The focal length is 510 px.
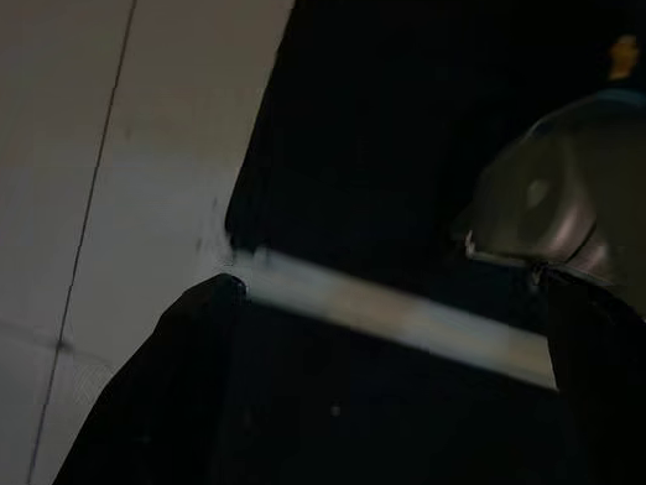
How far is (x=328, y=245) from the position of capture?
1.942 feet

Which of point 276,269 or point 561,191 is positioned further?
point 276,269

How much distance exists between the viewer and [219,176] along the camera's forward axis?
23.33 inches

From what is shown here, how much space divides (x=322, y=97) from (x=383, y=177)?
112 mm

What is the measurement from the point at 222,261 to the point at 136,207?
121 millimetres

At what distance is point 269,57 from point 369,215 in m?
0.209

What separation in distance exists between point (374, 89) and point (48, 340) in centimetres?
52.3

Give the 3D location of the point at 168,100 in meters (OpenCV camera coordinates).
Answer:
(-0.175, -0.162, 0.583)

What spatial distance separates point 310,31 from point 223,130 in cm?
14.7

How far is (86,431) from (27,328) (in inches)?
27.75

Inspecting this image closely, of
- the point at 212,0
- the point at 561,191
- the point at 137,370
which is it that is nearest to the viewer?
the point at 137,370

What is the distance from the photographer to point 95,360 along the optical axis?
67.9cm

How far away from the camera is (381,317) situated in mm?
609

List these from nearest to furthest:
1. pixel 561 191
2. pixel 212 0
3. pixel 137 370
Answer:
pixel 137 370 < pixel 561 191 < pixel 212 0

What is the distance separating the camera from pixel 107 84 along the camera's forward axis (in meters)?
0.591

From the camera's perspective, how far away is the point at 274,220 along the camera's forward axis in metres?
0.593

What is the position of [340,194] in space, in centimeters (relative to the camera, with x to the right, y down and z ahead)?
(2.1, -5.5, 57.6)

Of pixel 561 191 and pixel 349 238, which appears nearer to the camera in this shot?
pixel 561 191

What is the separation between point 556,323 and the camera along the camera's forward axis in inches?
3.92

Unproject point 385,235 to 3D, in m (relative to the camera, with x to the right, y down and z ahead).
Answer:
(0.073, -0.008, 0.582)

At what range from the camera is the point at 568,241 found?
216 millimetres

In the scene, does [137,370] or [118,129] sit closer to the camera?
[137,370]

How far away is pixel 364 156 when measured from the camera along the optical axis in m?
0.563
